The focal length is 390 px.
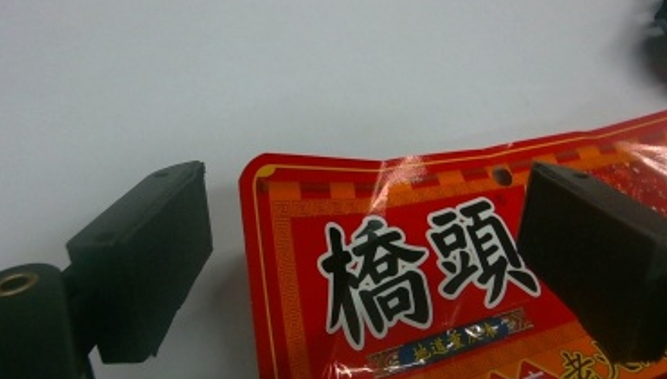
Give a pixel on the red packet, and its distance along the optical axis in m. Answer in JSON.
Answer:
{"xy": [426, 282], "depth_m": 0.108}

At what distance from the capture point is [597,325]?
7.3 cm

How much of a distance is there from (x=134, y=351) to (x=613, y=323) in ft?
0.281

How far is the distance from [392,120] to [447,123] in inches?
0.91

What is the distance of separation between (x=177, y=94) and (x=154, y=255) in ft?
0.265

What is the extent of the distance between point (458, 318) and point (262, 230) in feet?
0.190

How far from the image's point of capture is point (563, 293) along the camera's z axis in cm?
8.3

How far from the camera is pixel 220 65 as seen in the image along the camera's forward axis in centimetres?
14.6

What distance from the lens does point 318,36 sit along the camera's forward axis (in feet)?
0.538

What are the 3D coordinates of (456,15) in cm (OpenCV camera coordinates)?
(6.0, -8.4, 19.0)

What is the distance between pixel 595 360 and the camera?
0.102 m

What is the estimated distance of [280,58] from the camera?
0.504 feet

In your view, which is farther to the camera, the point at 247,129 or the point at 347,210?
the point at 247,129

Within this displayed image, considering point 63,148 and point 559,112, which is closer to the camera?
point 63,148

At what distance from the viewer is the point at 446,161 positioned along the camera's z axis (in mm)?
131

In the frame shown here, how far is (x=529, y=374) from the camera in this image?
0.098 meters

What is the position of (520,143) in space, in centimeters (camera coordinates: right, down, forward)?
(6.9, -1.7, 14.3)

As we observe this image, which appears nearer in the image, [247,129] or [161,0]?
[247,129]
